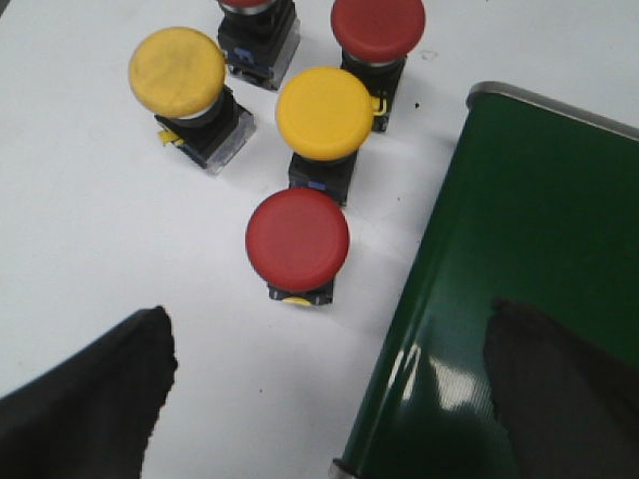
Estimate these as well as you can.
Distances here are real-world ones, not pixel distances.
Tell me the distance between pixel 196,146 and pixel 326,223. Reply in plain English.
roughly 8.6 centimetres
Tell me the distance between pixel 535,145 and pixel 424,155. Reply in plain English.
roughly 7.9 centimetres
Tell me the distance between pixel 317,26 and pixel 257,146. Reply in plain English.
roughly 7.7 centimetres
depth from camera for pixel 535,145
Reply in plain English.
About 20.3 centimetres.
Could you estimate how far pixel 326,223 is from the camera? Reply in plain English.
About 19.3 centimetres.
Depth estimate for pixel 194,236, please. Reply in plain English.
That's 27.1 centimetres.
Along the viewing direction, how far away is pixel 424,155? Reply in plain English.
Depth: 27.6 centimetres.
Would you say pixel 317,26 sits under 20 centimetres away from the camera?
No.
